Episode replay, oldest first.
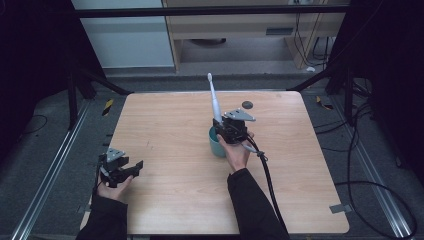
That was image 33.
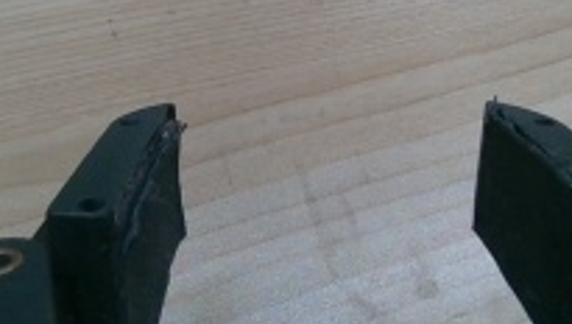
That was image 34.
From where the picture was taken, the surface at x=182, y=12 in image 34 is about 19.0 cm away.
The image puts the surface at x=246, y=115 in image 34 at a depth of 17.4 cm.
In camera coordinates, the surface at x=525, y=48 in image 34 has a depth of 18.8 cm.
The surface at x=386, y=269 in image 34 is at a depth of 15.5 cm.
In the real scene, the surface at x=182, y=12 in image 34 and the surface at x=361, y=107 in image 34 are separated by 6.5 cm, point to point.
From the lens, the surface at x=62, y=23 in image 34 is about 18.6 cm away.
